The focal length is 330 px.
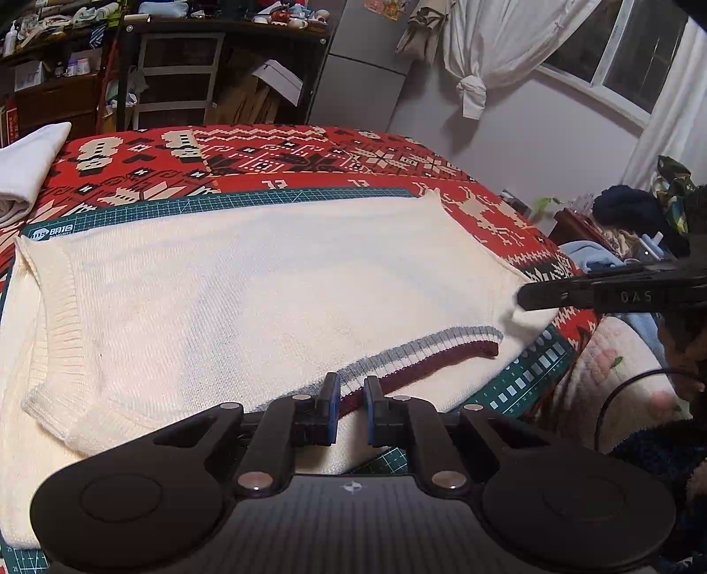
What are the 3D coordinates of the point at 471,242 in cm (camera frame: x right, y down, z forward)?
(12.1, -6.7, 31.8)

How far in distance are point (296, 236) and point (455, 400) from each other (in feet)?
0.533

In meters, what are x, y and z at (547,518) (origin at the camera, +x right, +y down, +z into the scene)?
(0.035, 0.038, 0.042)

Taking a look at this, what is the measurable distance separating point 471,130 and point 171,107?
1.555 metres

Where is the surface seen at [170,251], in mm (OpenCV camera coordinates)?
(-123, -38, 193)

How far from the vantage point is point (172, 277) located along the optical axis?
178 mm

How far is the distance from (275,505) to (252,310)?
0.142m

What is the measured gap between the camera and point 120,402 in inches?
4.65

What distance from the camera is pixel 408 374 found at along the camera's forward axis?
0.185 metres

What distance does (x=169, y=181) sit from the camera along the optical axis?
284mm

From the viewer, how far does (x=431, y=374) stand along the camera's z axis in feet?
0.632

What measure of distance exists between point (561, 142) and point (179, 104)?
6.070 ft

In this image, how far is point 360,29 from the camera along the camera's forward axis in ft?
3.813

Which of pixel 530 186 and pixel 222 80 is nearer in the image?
pixel 530 186

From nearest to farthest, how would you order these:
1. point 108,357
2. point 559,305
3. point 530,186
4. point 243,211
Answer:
point 108,357 < point 559,305 < point 243,211 < point 530,186

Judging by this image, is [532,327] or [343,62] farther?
[343,62]

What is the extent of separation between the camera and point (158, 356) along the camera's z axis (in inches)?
5.59

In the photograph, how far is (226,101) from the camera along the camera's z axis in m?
1.370

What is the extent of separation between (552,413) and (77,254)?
0.463m

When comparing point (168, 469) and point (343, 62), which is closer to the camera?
point (168, 469)

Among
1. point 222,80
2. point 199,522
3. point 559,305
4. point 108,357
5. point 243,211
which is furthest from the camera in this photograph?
point 222,80

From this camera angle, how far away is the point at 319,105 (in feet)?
4.700

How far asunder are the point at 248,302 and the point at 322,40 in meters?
1.605
